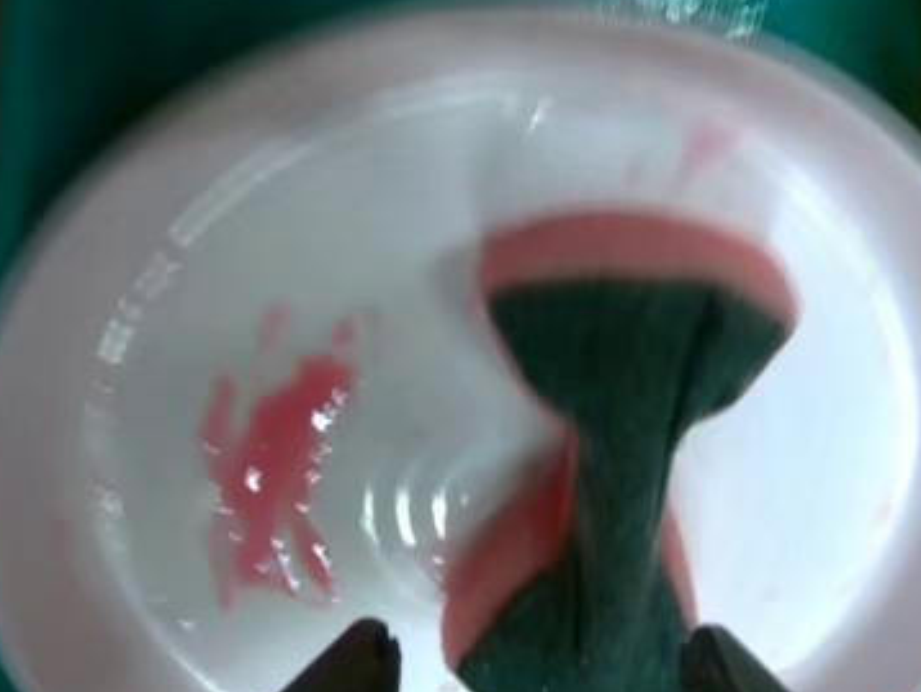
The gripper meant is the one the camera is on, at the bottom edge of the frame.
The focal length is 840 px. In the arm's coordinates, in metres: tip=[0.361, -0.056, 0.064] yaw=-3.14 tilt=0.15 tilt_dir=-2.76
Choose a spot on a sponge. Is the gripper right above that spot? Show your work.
Sponge: pixel (600, 495)
Spot straight below the gripper: (487, 406)
Error right in the picture ≈ 0.015 m
Error up in the picture ≈ -0.002 m
Picture right, in the arm's axes = (cos(yaw), sin(yaw)) = (cos(-3.14), sin(-3.14)) = (-1.000, -0.002)
Picture up, in the arm's axes = (-sin(yaw), cos(yaw)) = (0.002, -1.000)
Move = error right * picture right + error up * picture up = 0.015 * (-1.000, -0.002) + (-0.002) * (0.002, -1.000) = (-0.015, 0.002) m
New position = tip + move = (0.361, -0.056) + (-0.015, 0.002) = (0.346, -0.054) m
Distance to move = sqrt((-0.015)^2 + 0.002^2) = 0.015 m
Lined up (within 0.02 m)? 0.015 < 0.02, so yes
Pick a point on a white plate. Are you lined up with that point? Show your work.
White plate: pixel (230, 237)
Spot straight below the gripper: (487, 406)
Error right in the picture ≈ -0.042 m
Error up in the picture ≈ 0.035 m
Picture right, in the arm's axes = (cos(yaw), sin(yaw)) = (cos(-3.14), sin(-3.14)) = (-1.000, -0.002)
Picture up, in the arm's axes = (-sin(yaw), cos(yaw)) = (0.002, -1.000)
Move = error right * picture right + error up * picture up = -0.042 * (-1.000, -0.002) + 0.035 * (0.002, -1.000) = (0.042, -0.035) m
New position = tip + move = (0.361, -0.056) + (0.042, -0.035) = (0.403, -0.091) m
Distance to move = sqrt(0.042^2 + (-0.035)^2) = 0.055 m
Lined up (within 0.02 m)? 0.055 >= 0.02, so no
